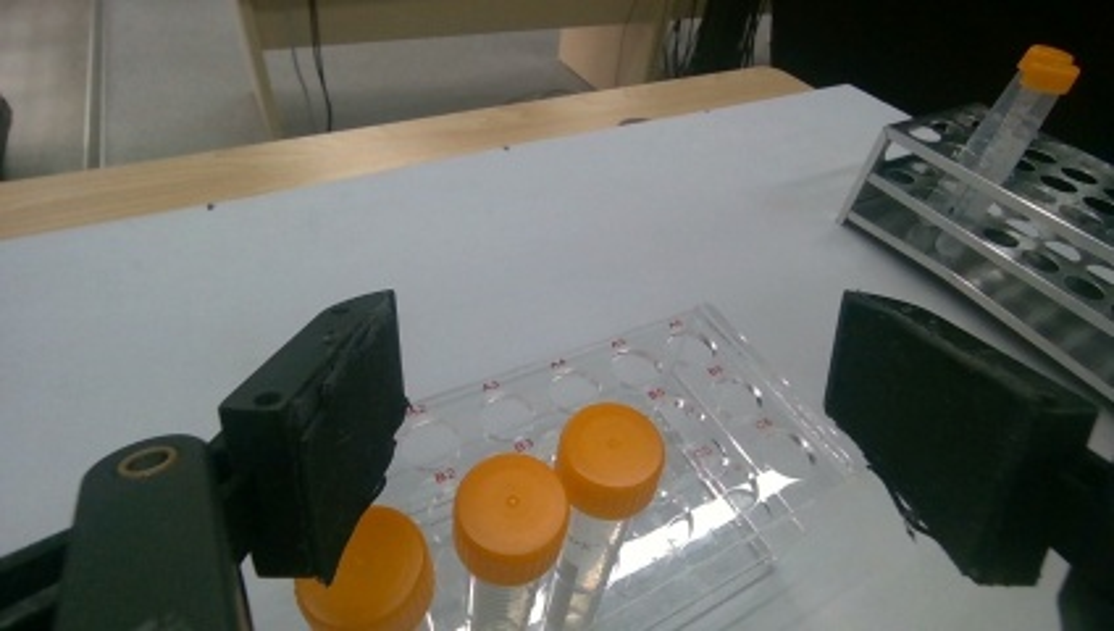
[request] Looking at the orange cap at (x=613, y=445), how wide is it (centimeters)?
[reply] around 2.0 centimeters
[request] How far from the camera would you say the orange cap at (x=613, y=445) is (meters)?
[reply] around 0.110 meters
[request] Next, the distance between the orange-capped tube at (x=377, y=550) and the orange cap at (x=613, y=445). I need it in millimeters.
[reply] around 47 millimeters
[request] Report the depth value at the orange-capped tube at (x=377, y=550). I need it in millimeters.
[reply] around 81 millimeters
